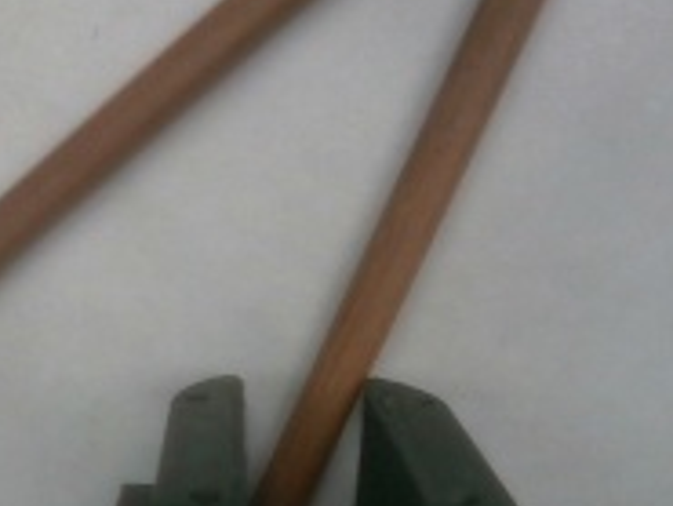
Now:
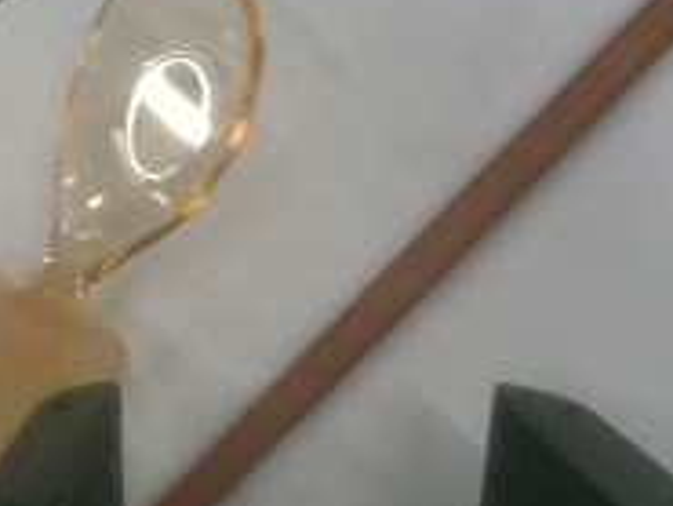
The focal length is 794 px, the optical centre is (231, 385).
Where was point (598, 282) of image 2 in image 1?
[381, 60]
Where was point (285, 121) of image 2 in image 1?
out of view
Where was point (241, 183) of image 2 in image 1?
out of view
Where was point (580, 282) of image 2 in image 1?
[360, 59]
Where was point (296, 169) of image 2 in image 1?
out of view
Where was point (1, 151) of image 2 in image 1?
out of view
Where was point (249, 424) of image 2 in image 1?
out of view
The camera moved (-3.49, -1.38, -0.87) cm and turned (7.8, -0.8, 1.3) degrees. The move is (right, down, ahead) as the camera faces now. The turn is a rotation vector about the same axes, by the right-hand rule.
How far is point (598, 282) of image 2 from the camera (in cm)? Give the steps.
Match in image 1: (381, 60)
Lens distortion: small
Corrected for the turn = (381, 60) rotated by (-7.8, 0.8, -1.3) degrees = (380, 176)
Parallax in x = 380 - 598 = -218 px
Pixels from centre = 380 - 231 = 149 px
Depth = (focal length * move right - pixels from centre * move ahead) / parallax = (794 * (-3.49) - 149 * (-0.87)) / (-218) = (-2771.06 - (-129.63)) / (-218) = -2641.43 / (-218) = 12.1 cm
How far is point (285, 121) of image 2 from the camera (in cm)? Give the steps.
Match in image 1: out of view, so can't triangulate
Estimated depth ≈ 12.2 cm
